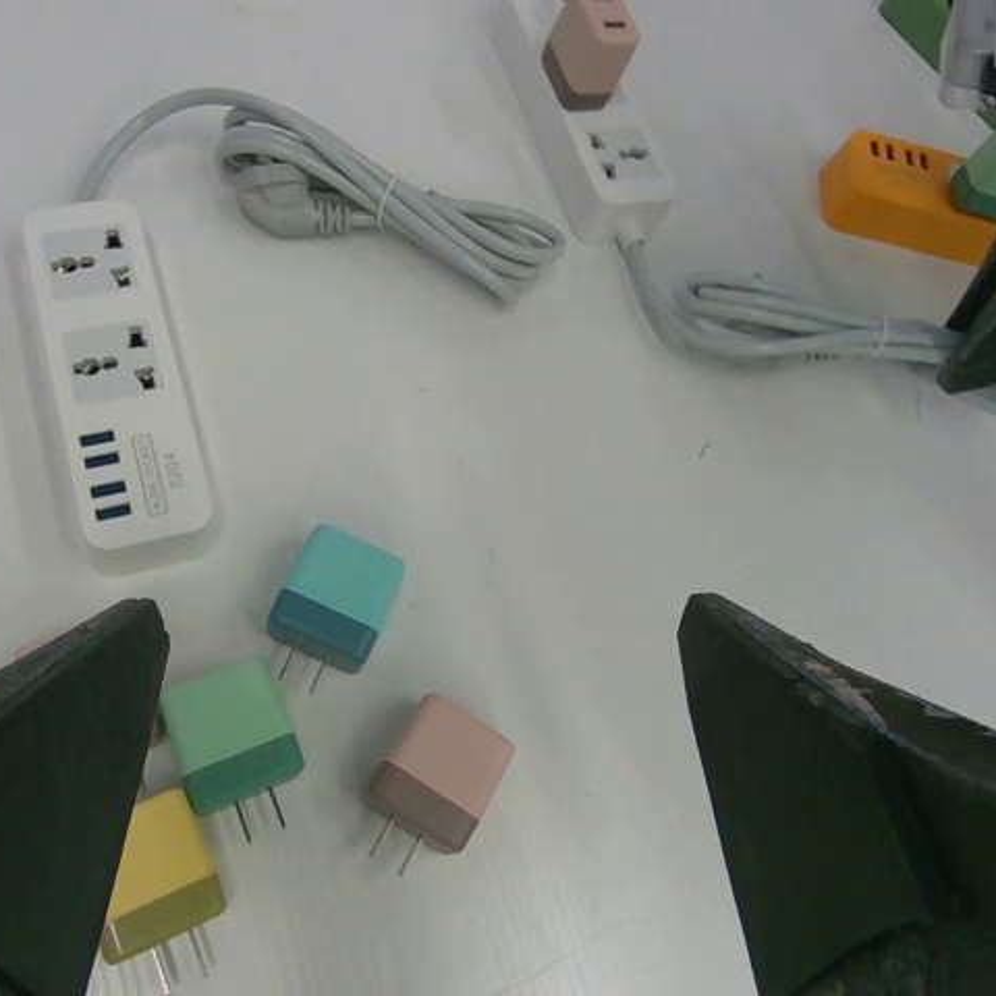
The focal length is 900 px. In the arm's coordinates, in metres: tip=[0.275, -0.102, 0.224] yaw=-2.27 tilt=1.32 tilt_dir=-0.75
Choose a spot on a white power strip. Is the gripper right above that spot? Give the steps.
White power strip: pixel (129, 451)
Where the gripper would land: (326, 781)
Error right in the image ≈ -0.082 m
Error up in the image ≈ 0.115 m
Image right, in the arm's axes = (cos(yaw), sin(yaw)) = (cos(-2.27), sin(-2.27)) = (-0.644, -0.765)
Image up, in the arm's axes = (-sin(yaw), cos(yaw)) = (0.765, -0.644)
Move = error right × image right + error up × image up = -0.082 × (-0.644, -0.765) + 0.115 × (0.765, -0.644) = (0.141, -0.011) m
Goal = tip + move = (0.275, -0.102) + (0.141, -0.011) = (0.416, -0.113) m
Distance to move = √(0.141² + (-0.011)²) = 0.141 m
Lined up (within 0.02 m)? 0.141 ≥ 0.02, so no
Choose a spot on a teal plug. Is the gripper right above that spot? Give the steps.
Teal plug: pixel (337, 596)
Where the gripper would land: (326, 781)
Error right in the image ≈ 0.000 m
Error up in the image ≈ 0.064 m
Image right, in the arm's axes = (cos(yaw), sin(yaw)) = (cos(-2.27), sin(-2.27)) = (-0.644, -0.765)
Image up, in the arm's axes = (-sin(yaw), cos(yaw)) = (0.765, -0.644)
Move = error right × image right + error up × image up = 0.000 × (-0.644, -0.765) + 0.064 × (0.765, -0.644) = (0.049, -0.041) m
Goal = tip + move = (0.275, -0.102) + (0.049, -0.041) = (0.324, -0.143) m
Distance to move = √(0.049² + (-0.041)²) = 0.064 m
Lined up (within 0.02 m)? 0.064 ≥ 0.02, so no
